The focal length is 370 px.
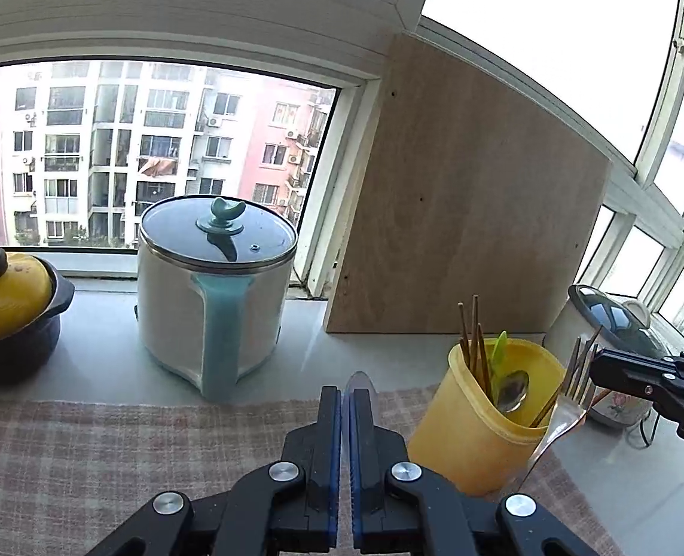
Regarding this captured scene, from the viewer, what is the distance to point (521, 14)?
48.0 cm

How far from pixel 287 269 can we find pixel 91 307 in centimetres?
27.8

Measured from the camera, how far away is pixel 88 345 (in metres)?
0.347

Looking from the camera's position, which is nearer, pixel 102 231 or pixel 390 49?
pixel 390 49

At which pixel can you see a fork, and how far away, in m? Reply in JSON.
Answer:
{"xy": [577, 373], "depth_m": 0.175}

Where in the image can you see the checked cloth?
[42, 466]

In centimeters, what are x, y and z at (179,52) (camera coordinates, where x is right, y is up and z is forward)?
(-18.8, 26.8, 34.2)

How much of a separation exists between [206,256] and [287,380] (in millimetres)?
183

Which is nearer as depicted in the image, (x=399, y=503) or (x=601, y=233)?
(x=399, y=503)

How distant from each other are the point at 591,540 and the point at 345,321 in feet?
1.469

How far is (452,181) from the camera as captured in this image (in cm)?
47.8

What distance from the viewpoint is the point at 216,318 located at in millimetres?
279

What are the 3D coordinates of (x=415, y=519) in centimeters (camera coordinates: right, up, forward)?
(1.6, -5.0, 6.4)

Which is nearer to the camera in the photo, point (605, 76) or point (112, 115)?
point (112, 115)

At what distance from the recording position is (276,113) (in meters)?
0.466

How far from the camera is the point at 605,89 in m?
0.628

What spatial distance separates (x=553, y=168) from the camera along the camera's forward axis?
0.537 metres

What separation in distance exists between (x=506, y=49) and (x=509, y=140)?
0.683ft

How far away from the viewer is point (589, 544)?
0.891 ft
